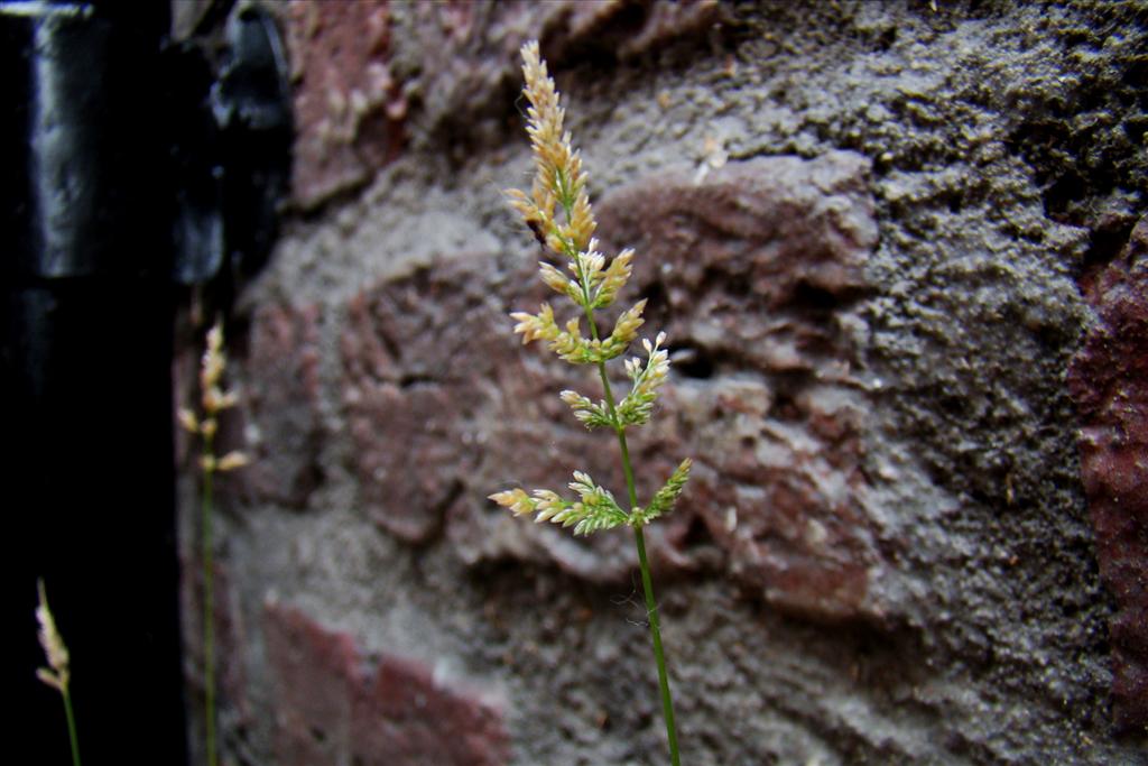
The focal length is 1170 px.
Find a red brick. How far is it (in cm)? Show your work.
Pixel: (729, 415)
Opposite edges: (352, 420), (849, 369)
Size in the image = √((849 − 352)² + (420 − 369)²) = 500 px
True size ≈ 17.0 cm
Depth = focal length × true size ÷ size in the image = 1170 × 17.0 ÷ 500 = 39.8 cm
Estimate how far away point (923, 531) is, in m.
0.359
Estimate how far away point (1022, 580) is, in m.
0.348
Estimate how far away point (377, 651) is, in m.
0.508
